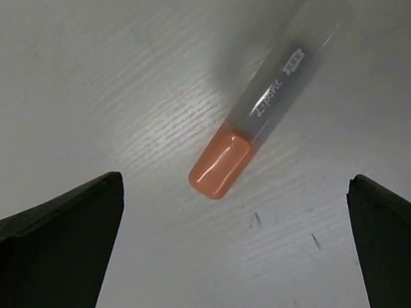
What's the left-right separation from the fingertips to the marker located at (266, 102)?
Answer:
About 0.014 meters to the right, I think.
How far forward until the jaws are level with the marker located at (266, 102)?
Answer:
That'd be 0.057 meters.
